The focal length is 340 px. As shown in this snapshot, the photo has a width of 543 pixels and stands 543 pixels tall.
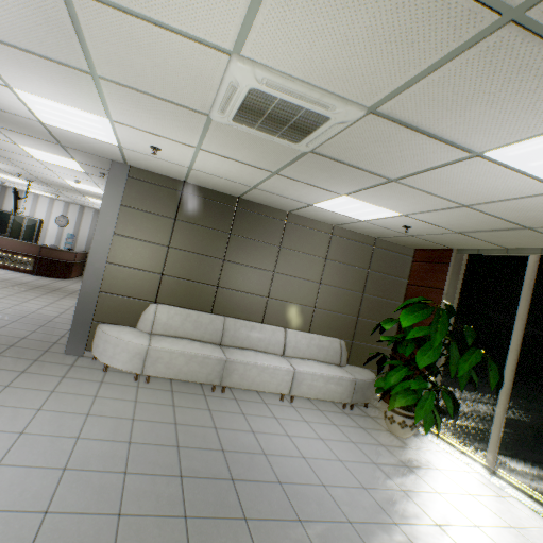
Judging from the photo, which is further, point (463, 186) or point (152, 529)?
point (463, 186)

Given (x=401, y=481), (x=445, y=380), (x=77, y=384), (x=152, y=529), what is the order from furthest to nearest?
(x=445, y=380) > (x=77, y=384) > (x=401, y=481) > (x=152, y=529)

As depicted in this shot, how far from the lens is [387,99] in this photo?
2.28 metres

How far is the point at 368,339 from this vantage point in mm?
7269

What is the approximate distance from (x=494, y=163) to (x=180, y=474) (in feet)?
12.6

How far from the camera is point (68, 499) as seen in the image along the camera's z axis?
2504 millimetres

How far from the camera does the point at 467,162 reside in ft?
9.59

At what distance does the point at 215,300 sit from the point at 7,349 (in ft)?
10.8

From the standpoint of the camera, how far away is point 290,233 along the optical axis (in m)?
6.57

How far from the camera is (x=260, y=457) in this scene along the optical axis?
12.6 feet

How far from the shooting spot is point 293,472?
373 cm

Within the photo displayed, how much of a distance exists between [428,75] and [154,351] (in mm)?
4664

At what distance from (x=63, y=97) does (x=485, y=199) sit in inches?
176

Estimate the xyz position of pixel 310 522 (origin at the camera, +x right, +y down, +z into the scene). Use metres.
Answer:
(0.33, 2.17, 3.02)

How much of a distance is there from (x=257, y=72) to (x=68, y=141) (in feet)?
13.5

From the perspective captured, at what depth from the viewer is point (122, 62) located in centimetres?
243

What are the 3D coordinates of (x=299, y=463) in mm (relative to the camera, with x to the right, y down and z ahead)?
(301, 2184, 3936)

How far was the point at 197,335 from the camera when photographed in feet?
19.2

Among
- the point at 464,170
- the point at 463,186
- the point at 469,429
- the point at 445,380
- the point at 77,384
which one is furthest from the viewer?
the point at 445,380

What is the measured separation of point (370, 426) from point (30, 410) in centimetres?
483

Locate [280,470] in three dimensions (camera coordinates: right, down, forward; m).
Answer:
(0.08, 2.13, 3.70)

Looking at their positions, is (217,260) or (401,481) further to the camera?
(217,260)

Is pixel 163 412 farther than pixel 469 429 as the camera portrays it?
No
